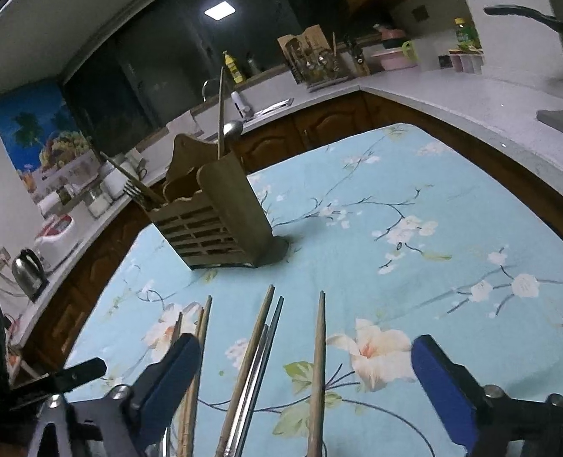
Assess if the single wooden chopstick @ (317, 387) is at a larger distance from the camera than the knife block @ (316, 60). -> Nope
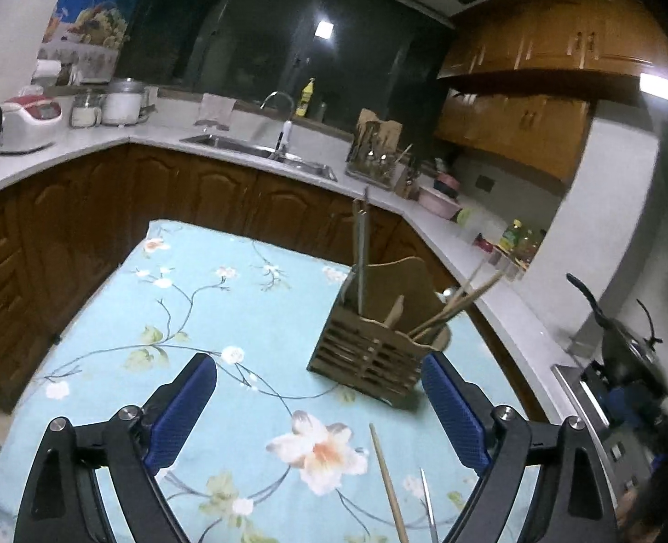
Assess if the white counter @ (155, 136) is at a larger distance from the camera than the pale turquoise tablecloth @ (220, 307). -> Yep
